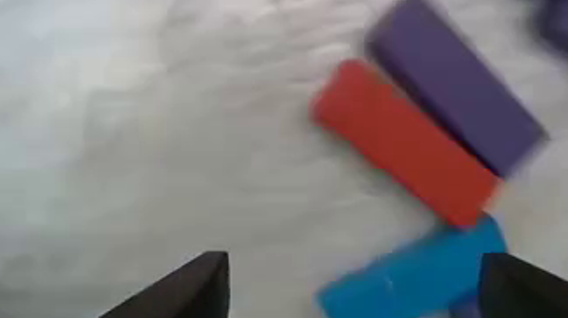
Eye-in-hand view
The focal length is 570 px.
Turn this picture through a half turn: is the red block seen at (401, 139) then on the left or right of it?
left
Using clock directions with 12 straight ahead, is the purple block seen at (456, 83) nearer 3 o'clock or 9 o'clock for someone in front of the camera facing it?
9 o'clock
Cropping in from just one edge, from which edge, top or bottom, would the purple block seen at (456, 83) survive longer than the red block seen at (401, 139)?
bottom
